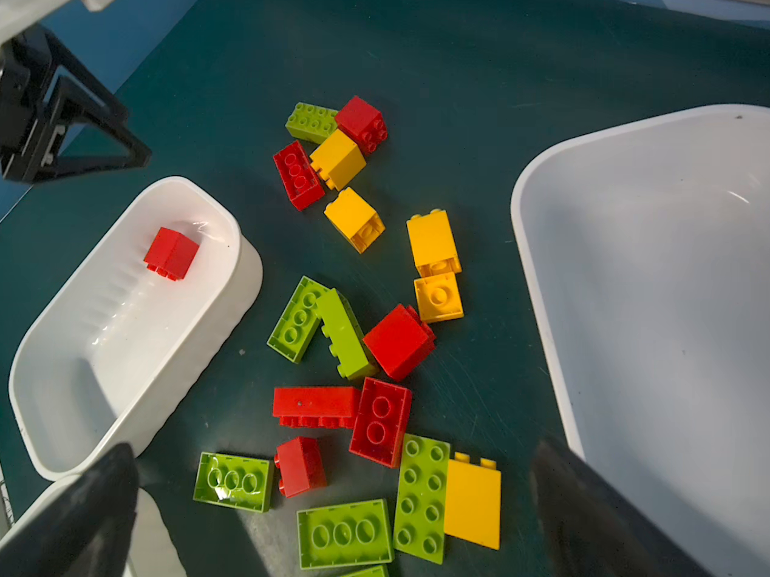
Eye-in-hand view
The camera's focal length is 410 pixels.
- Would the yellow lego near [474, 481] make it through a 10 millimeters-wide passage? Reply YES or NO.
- NO
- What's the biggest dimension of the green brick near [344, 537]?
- 62 millimeters
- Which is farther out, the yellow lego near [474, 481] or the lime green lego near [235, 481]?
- the lime green lego
